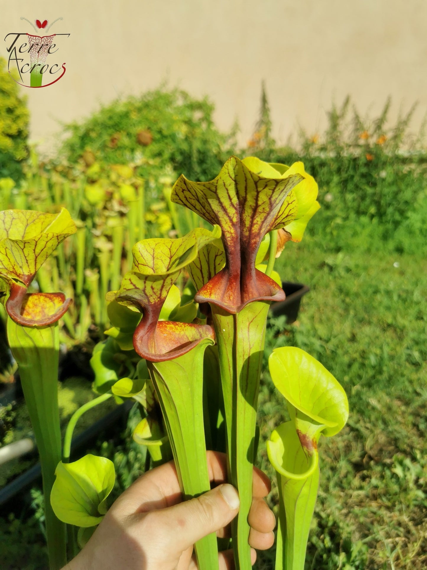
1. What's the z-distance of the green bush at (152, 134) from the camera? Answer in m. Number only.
2.82
